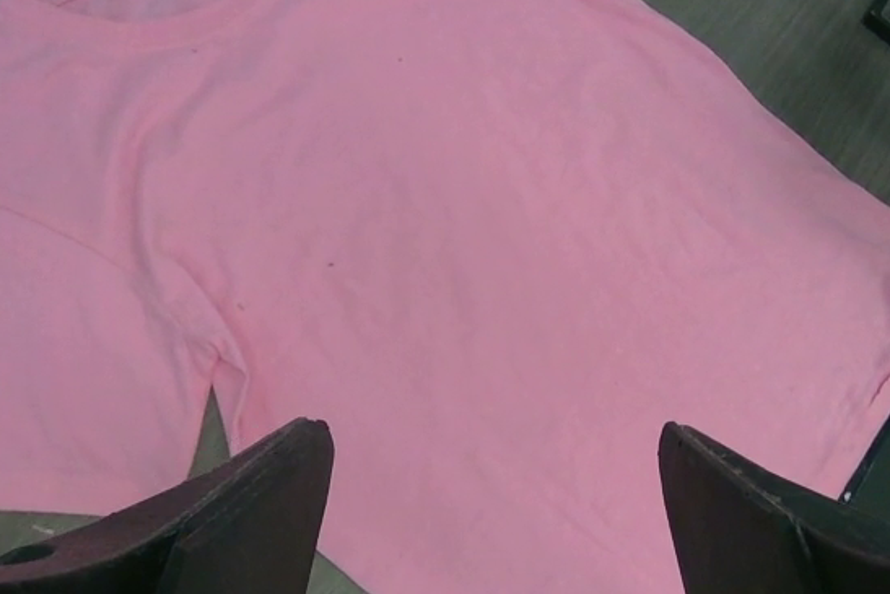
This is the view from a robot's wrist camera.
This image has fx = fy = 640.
gripper approach offset of the sleeve (cm) = 14.5
sideways move to the sleeve (cm) = 23.4 to the left
